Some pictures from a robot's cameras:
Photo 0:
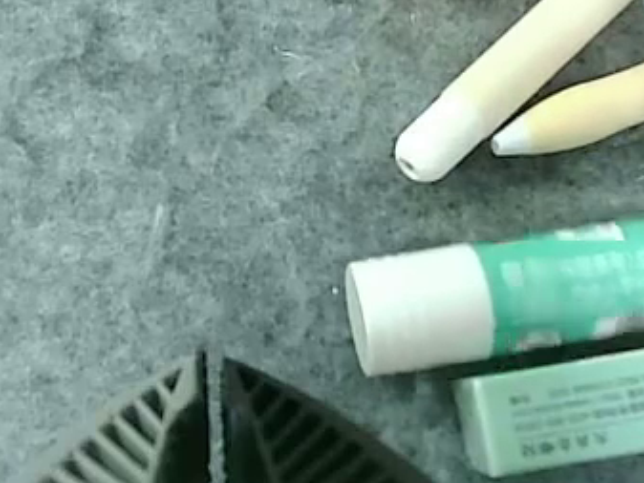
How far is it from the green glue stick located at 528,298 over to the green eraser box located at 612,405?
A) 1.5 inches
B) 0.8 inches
B
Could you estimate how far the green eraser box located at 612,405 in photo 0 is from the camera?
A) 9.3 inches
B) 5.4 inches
B
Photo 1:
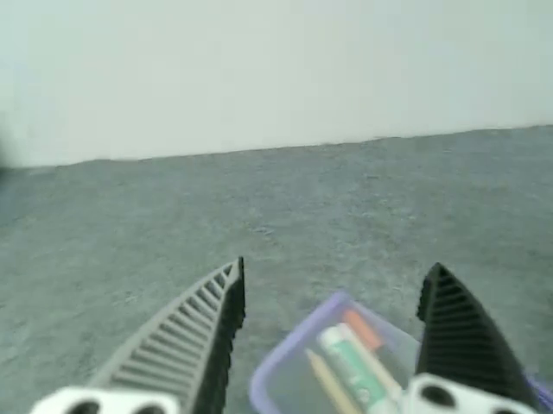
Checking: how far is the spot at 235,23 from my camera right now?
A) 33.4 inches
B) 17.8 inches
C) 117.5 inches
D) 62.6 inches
B
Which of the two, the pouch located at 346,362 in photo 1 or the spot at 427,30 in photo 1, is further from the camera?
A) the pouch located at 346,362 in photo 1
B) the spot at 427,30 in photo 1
B
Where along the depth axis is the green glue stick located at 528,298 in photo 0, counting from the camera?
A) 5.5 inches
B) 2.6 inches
A
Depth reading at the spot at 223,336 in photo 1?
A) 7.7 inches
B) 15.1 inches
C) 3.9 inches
C
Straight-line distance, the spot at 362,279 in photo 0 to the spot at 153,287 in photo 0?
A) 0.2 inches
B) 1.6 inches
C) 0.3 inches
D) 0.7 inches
B
